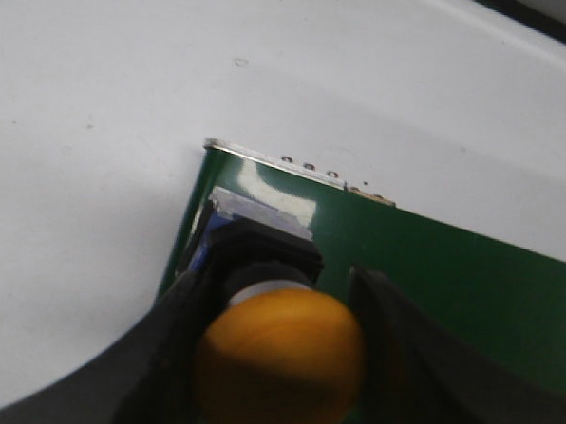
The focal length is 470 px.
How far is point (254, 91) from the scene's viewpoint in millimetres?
318

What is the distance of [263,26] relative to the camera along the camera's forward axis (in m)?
0.321

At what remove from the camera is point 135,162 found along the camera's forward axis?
0.298 m

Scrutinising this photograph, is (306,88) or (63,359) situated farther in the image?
(306,88)

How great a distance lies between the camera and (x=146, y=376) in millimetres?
70

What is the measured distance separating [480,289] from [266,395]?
219 millimetres

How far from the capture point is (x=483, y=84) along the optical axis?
362 millimetres

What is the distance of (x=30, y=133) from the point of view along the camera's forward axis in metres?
0.285

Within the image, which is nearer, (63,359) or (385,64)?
(63,359)

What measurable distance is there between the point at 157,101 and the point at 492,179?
0.833 feet

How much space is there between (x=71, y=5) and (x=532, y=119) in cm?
34.3

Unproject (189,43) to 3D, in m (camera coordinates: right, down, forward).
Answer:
(-0.062, -0.112, 0.309)

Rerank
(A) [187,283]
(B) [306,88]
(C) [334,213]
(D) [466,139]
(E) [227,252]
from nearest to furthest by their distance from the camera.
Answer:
1. (A) [187,283]
2. (E) [227,252]
3. (C) [334,213]
4. (B) [306,88]
5. (D) [466,139]

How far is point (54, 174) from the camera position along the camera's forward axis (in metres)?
0.288

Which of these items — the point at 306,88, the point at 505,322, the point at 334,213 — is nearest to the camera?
the point at 334,213

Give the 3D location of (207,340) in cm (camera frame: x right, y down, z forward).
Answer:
(-1.6, 2.6, 9.7)

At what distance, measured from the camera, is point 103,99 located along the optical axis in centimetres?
29.5

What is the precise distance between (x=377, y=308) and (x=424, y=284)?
18.8cm

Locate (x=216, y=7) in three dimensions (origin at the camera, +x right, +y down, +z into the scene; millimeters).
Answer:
(-45, -139, 314)

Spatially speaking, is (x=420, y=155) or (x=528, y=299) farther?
(x=420, y=155)

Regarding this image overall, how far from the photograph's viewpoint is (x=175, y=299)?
98mm

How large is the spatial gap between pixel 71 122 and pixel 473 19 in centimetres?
30.1

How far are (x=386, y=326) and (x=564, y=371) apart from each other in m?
0.265
